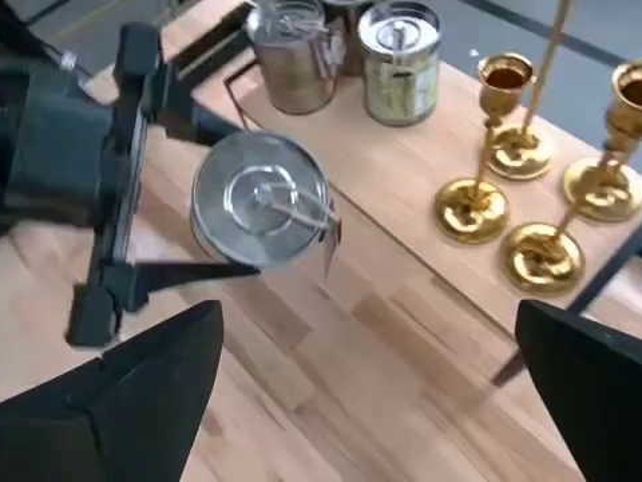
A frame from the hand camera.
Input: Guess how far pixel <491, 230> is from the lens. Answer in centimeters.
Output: 37.0
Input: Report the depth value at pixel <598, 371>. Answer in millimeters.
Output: 77
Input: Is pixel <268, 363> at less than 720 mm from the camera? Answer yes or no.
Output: Yes
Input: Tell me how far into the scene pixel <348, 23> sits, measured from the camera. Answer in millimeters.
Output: 434
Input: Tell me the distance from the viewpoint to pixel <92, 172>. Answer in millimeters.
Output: 228
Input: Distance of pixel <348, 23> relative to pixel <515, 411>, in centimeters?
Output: 43.4
